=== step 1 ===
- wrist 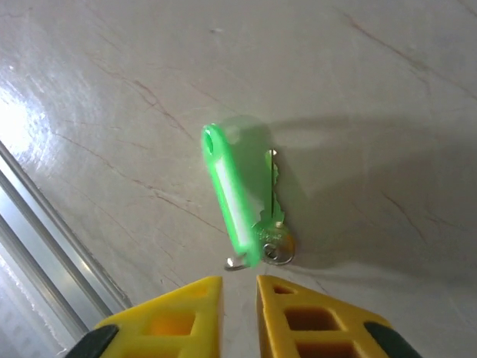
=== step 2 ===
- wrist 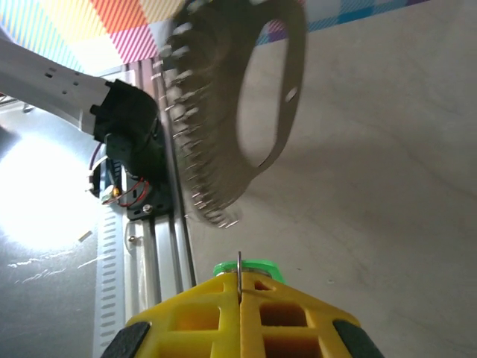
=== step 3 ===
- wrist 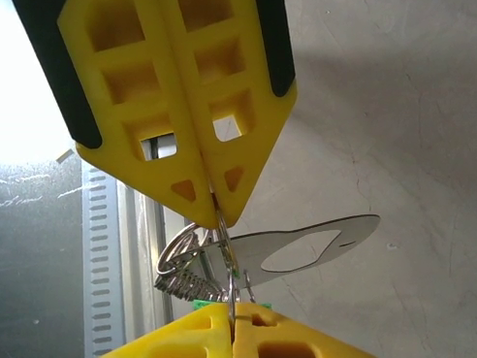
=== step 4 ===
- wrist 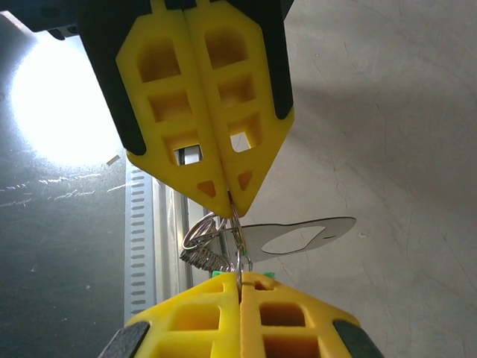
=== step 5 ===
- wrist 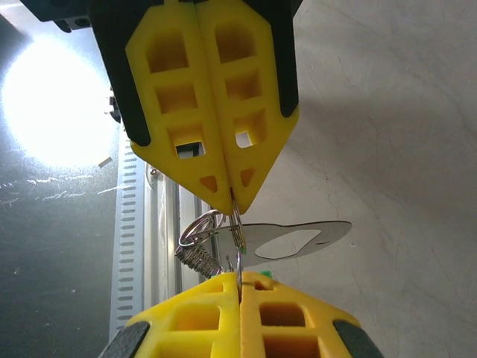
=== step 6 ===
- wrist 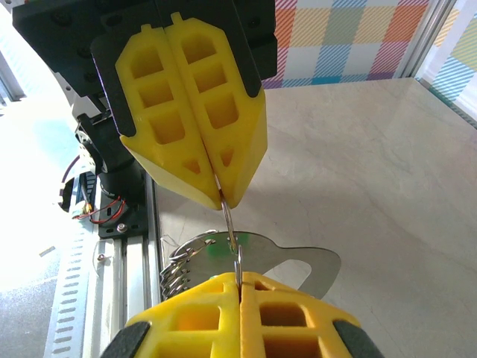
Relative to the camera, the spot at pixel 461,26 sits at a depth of 69.1 centimetres.
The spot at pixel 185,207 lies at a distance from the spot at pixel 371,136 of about 41.6 centimetres.
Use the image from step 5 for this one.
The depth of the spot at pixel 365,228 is 36.1 centimetres.
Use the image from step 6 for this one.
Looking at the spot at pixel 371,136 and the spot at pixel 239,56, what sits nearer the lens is the spot at pixel 239,56.
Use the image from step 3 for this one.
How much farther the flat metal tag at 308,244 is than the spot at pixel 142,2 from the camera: 28.7 centimetres.
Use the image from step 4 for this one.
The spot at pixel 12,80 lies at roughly 50.4 centimetres from the camera.
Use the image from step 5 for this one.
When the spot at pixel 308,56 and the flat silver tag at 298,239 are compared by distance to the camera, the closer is the flat silver tag at 298,239.
